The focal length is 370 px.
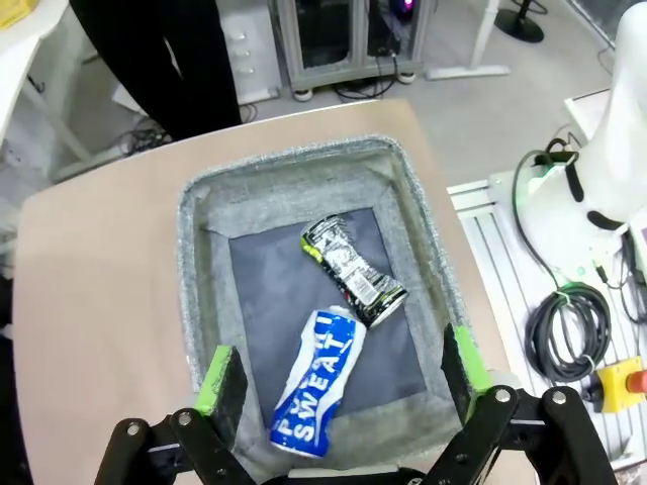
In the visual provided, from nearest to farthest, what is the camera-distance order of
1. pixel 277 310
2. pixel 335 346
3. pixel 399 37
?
pixel 335 346 → pixel 277 310 → pixel 399 37

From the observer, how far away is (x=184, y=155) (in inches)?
17.44

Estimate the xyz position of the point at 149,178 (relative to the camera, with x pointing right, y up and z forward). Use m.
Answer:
(-0.229, 0.091, 0.433)

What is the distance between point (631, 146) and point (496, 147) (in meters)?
1.249

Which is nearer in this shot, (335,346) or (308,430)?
(308,430)

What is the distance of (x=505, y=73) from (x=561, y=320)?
1592 mm

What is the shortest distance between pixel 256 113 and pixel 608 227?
147.4cm

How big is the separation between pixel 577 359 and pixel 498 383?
1.591ft

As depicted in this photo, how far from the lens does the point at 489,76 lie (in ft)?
5.133

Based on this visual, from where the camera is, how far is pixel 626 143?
28.0 centimetres

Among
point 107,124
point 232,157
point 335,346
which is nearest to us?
point 335,346

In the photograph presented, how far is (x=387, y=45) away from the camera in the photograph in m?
1.428

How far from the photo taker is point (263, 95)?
1551 mm

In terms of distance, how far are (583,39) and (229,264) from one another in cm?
271.0

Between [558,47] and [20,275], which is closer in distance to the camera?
[20,275]

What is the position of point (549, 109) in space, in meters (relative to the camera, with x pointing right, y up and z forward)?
(1.109, 0.688, 1.488)

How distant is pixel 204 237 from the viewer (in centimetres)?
36.2

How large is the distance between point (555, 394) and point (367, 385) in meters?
0.264

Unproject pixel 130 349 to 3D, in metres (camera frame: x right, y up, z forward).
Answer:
(-0.214, -0.111, 0.355)

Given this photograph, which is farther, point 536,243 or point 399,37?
point 399,37

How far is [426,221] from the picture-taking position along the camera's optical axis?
318 mm

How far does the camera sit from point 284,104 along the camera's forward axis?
1.560 metres

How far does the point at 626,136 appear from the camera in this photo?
10.83 inches
